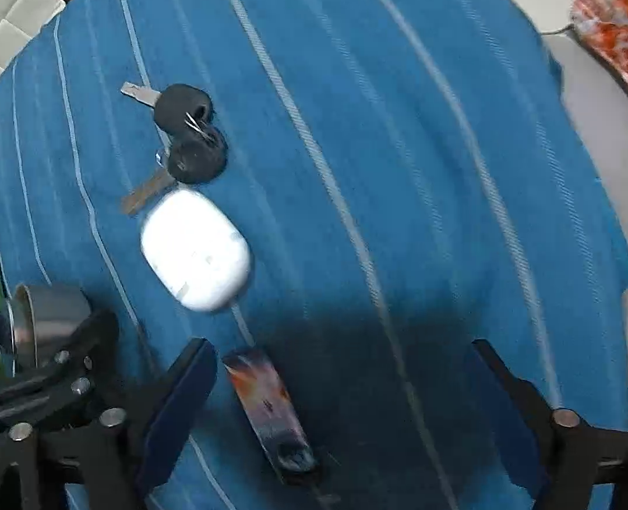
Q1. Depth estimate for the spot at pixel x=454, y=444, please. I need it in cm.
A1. The camera is 15.1 cm from the spot at pixel x=454, y=444.

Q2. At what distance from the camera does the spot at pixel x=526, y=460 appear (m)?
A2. About 0.061 m.

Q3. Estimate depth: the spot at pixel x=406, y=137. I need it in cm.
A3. About 14.7 cm from the camera.

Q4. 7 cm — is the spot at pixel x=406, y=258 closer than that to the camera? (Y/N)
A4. N

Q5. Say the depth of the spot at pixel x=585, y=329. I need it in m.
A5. About 0.132 m from the camera.

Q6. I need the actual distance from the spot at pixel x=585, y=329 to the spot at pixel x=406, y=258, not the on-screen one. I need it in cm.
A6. ~9.7 cm

